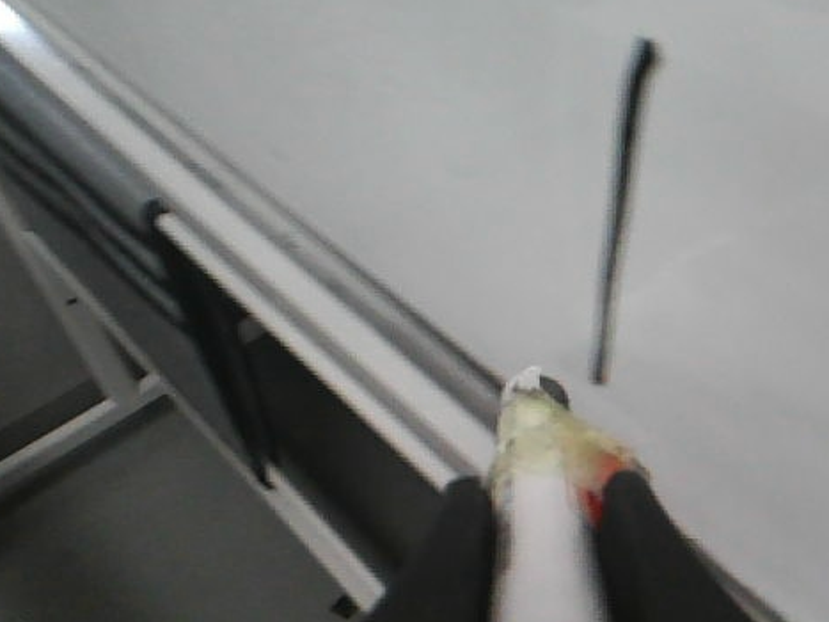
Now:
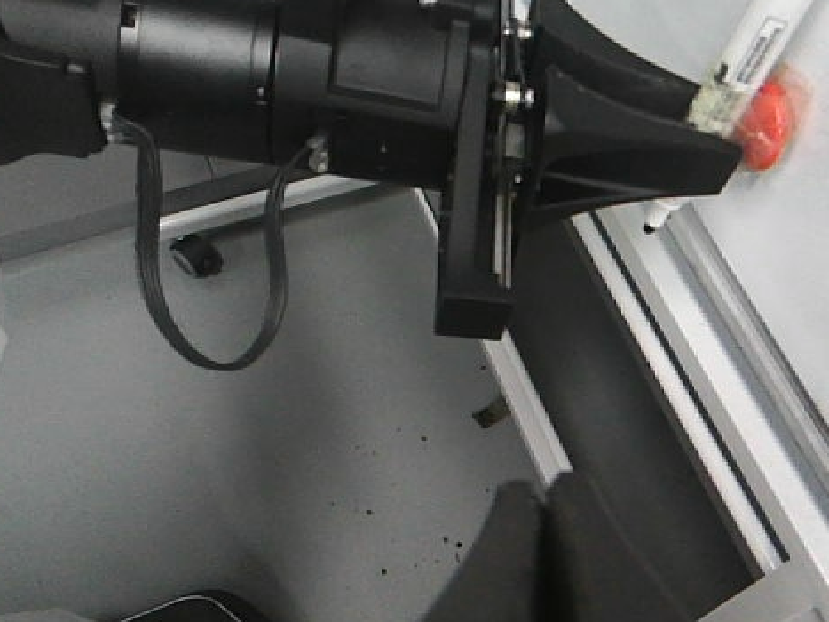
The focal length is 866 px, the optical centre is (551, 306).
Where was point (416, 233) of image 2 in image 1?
[214, 438]
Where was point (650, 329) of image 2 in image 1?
[363, 392]
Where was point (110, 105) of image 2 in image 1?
moved
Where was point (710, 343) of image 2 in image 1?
[406, 370]
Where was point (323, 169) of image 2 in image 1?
moved
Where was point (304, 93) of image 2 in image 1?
moved
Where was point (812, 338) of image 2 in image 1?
[455, 296]
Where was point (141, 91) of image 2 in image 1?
moved
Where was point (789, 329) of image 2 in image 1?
[436, 300]
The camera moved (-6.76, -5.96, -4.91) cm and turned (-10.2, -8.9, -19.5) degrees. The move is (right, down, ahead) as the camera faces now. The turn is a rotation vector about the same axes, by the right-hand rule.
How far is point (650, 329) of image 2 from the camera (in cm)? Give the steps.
Same point in image 1: (363, 392)
Lens distortion: small
Without the rotation = (363, 392) rotated by (10.2, 8.9, 19.5) degrees = (506, 196)
Disparity in x = 506 - 650 = -144 px
Pixels from centre = 506 - 551 = -45 px
Depth = (focal length * move right - pixels from centre * move ahead) / disparity = (866 * (-6.76) - (-45) * (-4.91)) / (-144) = (-5854.16 - 220.95) / (-144) = -6075.11 / (-144) = 42.2 cm
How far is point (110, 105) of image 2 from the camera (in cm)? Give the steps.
Same point in image 1: it moved, so can't triangulate
Depth: about 23.2 cm
